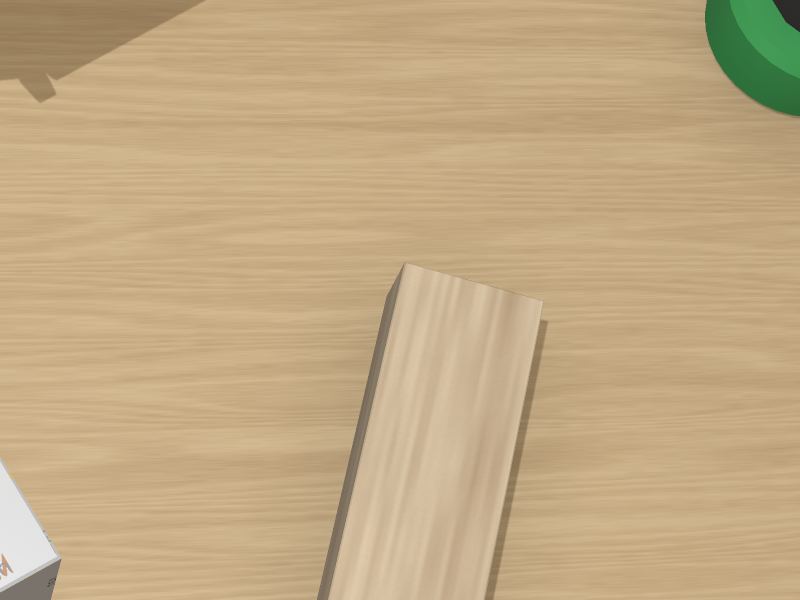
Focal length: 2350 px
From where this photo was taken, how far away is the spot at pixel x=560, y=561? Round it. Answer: 83 cm
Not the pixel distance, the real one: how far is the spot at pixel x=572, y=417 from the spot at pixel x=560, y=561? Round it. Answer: 5 cm
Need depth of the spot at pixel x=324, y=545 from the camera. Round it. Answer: 81 cm
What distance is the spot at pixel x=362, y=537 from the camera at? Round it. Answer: 78 cm
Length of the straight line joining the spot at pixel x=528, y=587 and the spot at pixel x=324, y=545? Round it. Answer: 7 cm
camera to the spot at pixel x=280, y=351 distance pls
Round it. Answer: 83 cm
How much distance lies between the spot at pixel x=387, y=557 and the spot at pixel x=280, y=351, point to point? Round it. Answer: 10 cm
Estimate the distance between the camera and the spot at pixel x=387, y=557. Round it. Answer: 78 cm
